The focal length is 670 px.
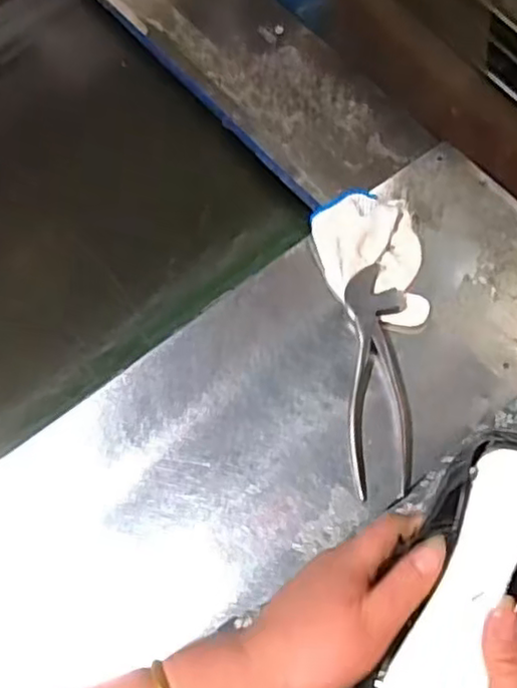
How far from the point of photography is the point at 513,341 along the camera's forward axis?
54.0 centimetres

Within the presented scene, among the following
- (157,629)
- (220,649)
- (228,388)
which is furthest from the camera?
(228,388)

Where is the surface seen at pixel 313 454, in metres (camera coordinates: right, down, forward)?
(0.045, 0.090, 0.527)

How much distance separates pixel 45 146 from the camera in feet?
2.342

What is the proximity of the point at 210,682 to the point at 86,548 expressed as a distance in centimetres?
21.3

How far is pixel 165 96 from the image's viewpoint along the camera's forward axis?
28.24 inches

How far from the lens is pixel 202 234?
645 millimetres

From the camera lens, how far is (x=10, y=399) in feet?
1.992

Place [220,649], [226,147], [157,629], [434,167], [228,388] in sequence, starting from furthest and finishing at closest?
[226,147] > [434,167] > [228,388] > [157,629] > [220,649]

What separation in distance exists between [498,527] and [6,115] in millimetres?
632

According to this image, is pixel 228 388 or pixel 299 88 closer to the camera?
pixel 228 388

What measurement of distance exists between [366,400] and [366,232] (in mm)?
144

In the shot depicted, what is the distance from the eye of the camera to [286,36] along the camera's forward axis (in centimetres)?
72.3

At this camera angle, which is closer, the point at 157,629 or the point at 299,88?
the point at 157,629

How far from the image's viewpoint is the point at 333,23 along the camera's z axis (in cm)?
81.1

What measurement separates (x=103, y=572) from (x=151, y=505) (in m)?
0.060

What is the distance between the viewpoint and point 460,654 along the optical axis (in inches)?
13.50

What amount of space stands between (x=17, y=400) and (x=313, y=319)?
0.269 metres

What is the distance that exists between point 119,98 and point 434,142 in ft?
1.052

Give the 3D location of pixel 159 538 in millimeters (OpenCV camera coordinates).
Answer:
(-75, 151, 512)

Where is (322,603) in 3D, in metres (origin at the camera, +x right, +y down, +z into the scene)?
(0.035, 0.139, 0.344)

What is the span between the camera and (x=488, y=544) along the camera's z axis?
14.18 inches

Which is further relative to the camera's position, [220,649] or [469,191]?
[469,191]
